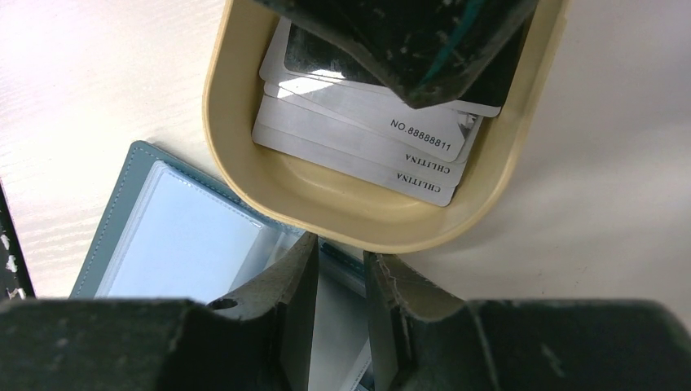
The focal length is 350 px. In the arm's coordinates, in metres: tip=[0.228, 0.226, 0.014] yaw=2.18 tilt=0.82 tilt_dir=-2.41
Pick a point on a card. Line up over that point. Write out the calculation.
Card: at (288, 144)
Spot straight below the gripper: (341, 234)
Gap right in the picture ≈ -0.021 m
Gap up in the picture ≈ 0.038 m
Picture right, in the arm's axes = (cos(yaw), sin(yaw)) = (cos(2.18), sin(2.18)) = (-0.572, 0.820)
Picture up, in the arm's axes = (-sin(yaw), cos(yaw)) = (-0.820, -0.572)
Move = gap right · picture right + gap up · picture up = -0.021 · (-0.572, 0.820) + 0.038 · (-0.820, -0.572) = (-0.019, -0.039) m
Target = tip + move = (0.228, 0.226) + (-0.019, -0.039) = (0.209, 0.187) m
Length of the move = √((-0.019)² + (-0.039)²) = 0.043 m
Lined up before the move (within 0.02 m)? 0.043 ≥ 0.02, so no
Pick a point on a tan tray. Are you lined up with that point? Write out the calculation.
Tan tray: at (351, 211)
Spot straight below the gripper: (341, 234)
Gap right in the picture ≈ 0.005 m
Gap up in the picture ≈ 0.011 m
Picture right, in the arm's axes = (cos(yaw), sin(yaw)) = (cos(2.18), sin(2.18)) = (-0.572, 0.820)
Picture up, in the arm's axes = (-sin(yaw), cos(yaw)) = (-0.820, -0.572)
Move = gap right · picture right + gap up · picture up = 0.005 · (-0.572, 0.820) + 0.011 · (-0.820, -0.572) = (-0.012, -0.002) m
Target = tip + move = (0.228, 0.226) + (-0.012, -0.002) = (0.216, 0.224) m
Length of the move = √((-0.012)² + (-0.002)²) = 0.012 m
Lined up (within 0.02 m)? 0.012 < 0.02, so yes
